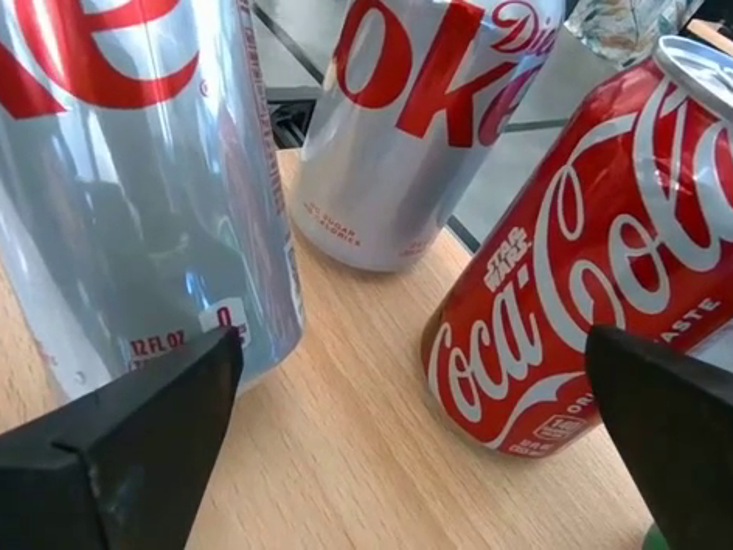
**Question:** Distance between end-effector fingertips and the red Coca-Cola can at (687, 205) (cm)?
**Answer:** 6 cm

